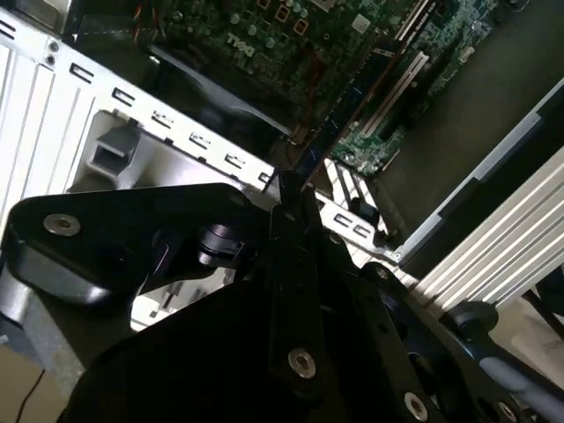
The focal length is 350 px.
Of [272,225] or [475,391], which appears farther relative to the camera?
[272,225]

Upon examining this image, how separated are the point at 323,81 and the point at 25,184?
1.155ft

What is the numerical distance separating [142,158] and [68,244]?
329 mm

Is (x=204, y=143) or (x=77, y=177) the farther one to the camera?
(x=77, y=177)

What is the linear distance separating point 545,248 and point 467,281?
105 millimetres

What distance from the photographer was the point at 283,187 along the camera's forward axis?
148 millimetres

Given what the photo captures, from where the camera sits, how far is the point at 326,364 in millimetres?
65

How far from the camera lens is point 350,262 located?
0.370 ft

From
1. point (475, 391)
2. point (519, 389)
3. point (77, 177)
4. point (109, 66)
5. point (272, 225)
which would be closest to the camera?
point (475, 391)

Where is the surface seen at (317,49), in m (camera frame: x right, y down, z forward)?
(0.033, -0.146, 0.314)

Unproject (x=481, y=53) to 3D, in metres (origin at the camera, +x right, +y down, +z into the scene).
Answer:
(0.176, -0.138, 0.303)

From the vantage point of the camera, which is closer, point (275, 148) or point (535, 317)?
point (275, 148)

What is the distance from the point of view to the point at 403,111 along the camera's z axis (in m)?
0.336

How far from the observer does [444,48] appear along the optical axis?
0.311 m

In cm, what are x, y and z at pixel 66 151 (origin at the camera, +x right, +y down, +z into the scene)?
(-23.2, -6.5, 37.3)

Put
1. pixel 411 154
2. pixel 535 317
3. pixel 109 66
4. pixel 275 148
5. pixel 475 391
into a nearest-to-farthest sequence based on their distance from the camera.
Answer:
pixel 475 391, pixel 109 66, pixel 275 148, pixel 411 154, pixel 535 317

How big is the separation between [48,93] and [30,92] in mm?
17

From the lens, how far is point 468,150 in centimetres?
26.2

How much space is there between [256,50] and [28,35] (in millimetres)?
189

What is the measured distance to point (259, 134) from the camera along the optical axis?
0.694 feet

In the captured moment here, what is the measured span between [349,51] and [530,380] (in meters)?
0.449

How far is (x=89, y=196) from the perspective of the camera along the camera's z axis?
8.0 centimetres

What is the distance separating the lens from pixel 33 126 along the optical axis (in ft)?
1.183
